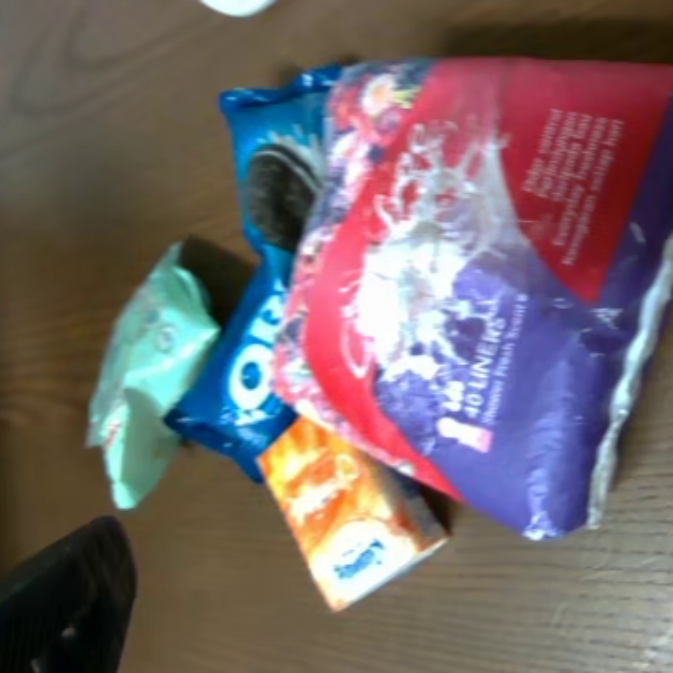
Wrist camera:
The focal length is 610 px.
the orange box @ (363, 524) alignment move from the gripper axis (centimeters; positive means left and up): (+2.2, -8.6)
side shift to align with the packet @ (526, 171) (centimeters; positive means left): -2.6
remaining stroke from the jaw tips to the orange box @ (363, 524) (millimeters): 103
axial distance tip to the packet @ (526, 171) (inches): 3.5
